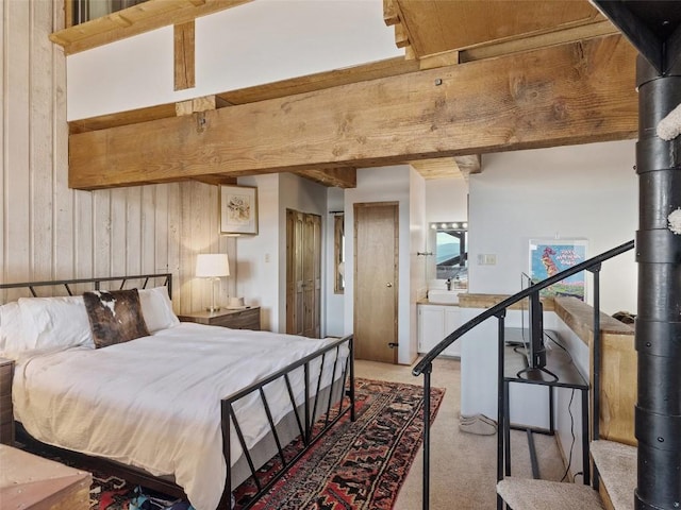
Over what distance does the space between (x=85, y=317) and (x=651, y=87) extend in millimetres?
3328

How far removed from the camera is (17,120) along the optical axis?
288 cm

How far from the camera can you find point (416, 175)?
17.0 ft

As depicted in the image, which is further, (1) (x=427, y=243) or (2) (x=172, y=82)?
(1) (x=427, y=243)

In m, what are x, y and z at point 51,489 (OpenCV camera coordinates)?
(-0.56, 0.45, 0.76)

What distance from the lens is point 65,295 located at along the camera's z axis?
10.3 ft

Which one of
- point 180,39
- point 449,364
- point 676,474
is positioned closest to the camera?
point 676,474

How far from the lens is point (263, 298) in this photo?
4891mm

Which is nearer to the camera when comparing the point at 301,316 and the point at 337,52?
the point at 337,52

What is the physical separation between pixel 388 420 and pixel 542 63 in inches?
104

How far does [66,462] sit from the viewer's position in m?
2.42

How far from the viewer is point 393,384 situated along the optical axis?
162 inches

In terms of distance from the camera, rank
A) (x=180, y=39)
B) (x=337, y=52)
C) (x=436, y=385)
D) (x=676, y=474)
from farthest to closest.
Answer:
1. (x=436, y=385)
2. (x=180, y=39)
3. (x=337, y=52)
4. (x=676, y=474)

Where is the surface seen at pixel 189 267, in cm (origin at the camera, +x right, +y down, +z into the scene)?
(-169, 14, 441)

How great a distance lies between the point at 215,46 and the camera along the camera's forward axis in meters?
2.40

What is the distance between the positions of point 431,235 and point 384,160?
12.5 feet

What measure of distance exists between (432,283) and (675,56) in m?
5.01

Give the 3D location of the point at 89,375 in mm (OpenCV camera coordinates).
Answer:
(-1397, 673, 2197)

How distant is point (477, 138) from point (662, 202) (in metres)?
1.06

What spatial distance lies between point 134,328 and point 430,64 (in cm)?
279

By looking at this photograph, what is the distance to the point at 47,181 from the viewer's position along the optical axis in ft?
9.98

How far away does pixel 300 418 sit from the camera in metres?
2.57

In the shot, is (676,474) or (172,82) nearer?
(676,474)
